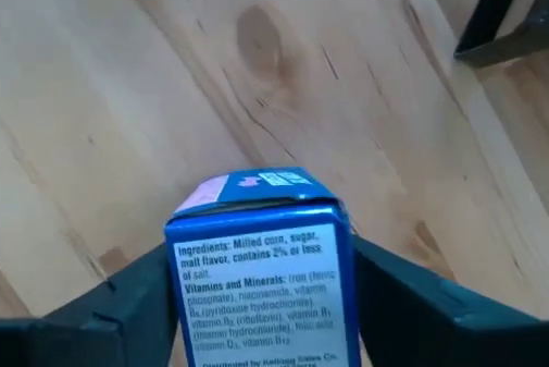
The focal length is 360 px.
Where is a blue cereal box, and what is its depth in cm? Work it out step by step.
Pixel: (260, 248)
Opposite edges: (173, 286), (352, 273)
Size in the image = sqrt((352 - 173)^2 + (286 - 273)^2) = 179 px
True size ≈ 4.0 cm
Distance = focal length * true size / size in the image = 360 * 4.0 / 179 = 8.0 cm
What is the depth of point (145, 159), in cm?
15.2
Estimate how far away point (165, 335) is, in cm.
8.1
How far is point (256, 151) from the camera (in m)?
0.149
